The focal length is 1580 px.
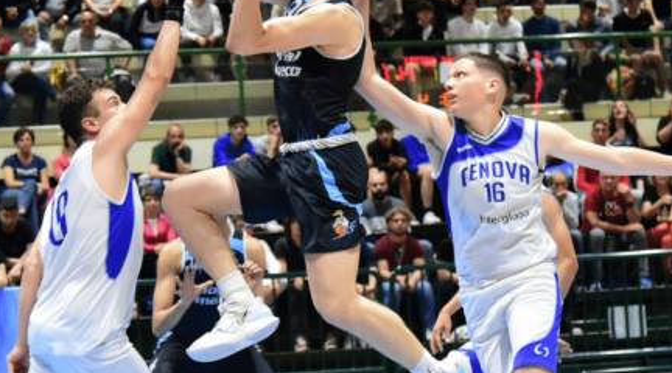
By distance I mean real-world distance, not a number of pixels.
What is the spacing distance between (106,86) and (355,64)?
3.96 feet

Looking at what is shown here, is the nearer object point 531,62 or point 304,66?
point 304,66

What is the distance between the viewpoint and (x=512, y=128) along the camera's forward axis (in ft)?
26.1

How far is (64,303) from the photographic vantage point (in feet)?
23.0

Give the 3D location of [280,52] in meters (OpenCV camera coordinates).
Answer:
(-0.26, -0.64, 7.47)

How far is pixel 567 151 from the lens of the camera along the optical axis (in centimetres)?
774

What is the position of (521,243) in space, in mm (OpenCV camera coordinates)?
(903, 275, 7785)

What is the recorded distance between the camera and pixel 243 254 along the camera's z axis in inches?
417

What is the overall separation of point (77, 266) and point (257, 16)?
1.40 metres

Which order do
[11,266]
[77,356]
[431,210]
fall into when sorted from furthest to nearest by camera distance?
[431,210], [11,266], [77,356]

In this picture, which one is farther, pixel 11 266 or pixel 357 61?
pixel 11 266

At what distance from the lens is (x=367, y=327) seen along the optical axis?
7715 millimetres

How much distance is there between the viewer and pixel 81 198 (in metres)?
6.97

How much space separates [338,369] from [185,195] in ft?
22.8

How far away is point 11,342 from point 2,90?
16.0ft

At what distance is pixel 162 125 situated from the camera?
58.8 ft

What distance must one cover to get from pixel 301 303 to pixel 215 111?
4.15m

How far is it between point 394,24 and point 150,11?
313 cm

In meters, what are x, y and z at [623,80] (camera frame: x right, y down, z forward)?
(3.39, -1.26, 18.89)

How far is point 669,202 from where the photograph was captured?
1657 centimetres

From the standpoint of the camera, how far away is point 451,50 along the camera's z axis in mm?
18460

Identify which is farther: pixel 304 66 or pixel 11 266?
pixel 11 266

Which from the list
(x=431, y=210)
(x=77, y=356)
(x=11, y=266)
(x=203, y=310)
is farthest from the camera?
(x=431, y=210)
